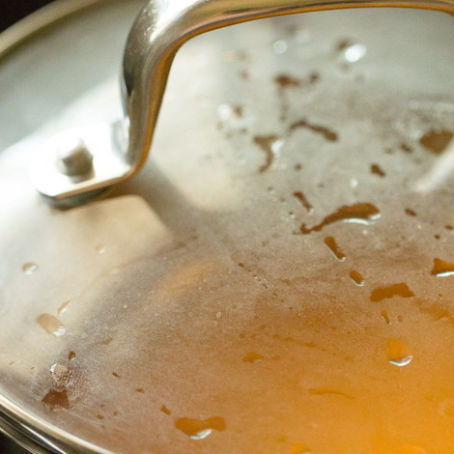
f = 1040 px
Operator: Find the distance between the water droplet near [348, 216] and the camera.
a. 0.20 m
b. 0.14 m
Robot: a. 0.20 m
